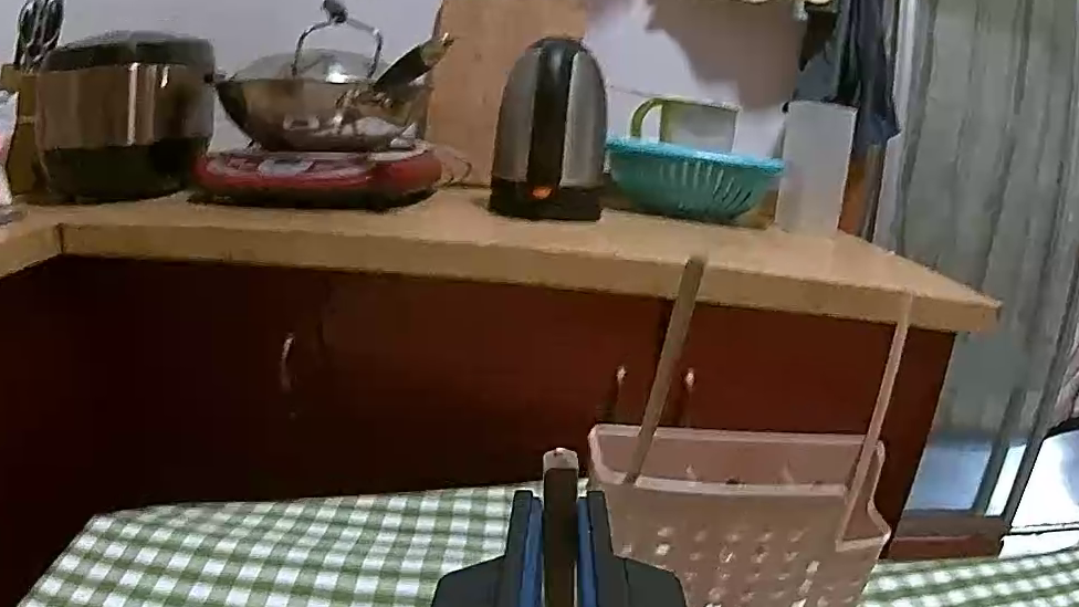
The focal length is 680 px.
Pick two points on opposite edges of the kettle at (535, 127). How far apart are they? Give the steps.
Physical span ≈ 13.6 cm
Edge pixels: (497, 124), (604, 133)
Span in the image = √((604 - 497)² + (133 - 124)²) = 107 px
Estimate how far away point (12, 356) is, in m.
0.60
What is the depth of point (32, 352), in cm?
63.6
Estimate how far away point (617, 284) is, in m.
0.68
